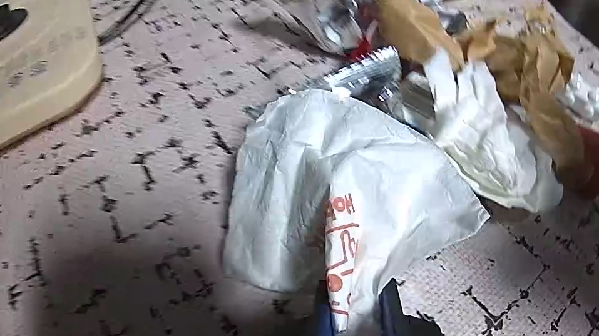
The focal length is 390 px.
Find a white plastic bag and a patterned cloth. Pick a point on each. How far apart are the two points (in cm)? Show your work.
White plastic bag: at (345, 196), depth ≈ 11.1 cm
Patterned cloth: at (59, 278), depth ≈ 12.5 cm
Gap in the image plane ≈ 12.6 cm
Depth gap = 12.5 - 11.1 = 1.4 cm
Distance = sqrt(gap in the image plane^2 + depth gap^2) = sqrt(12.6^2 + 1.4^2) = 12.7 cm
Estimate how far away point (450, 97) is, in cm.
15.4
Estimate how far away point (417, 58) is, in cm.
19.5
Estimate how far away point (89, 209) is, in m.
0.147
